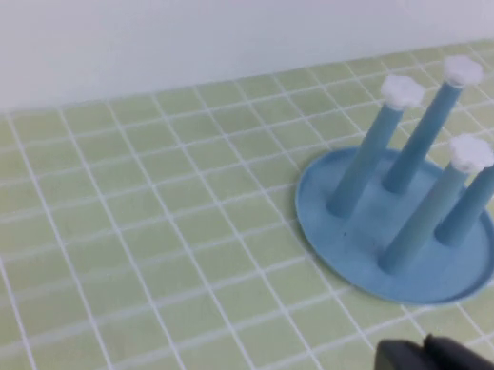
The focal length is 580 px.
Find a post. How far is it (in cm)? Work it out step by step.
Pixel: (402, 92)
Edges: (339, 216), (409, 77)
Size in the image = √((409 - 339)² + (216 - 77)²) = 156 px
True size ≈ 12.9 cm
Distance = focal length × true size / size in the image = 580 × 12.9 / 156 = 48.0 cm
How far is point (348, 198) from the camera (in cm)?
50.7
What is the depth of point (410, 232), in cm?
46.1
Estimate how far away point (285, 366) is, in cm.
41.8
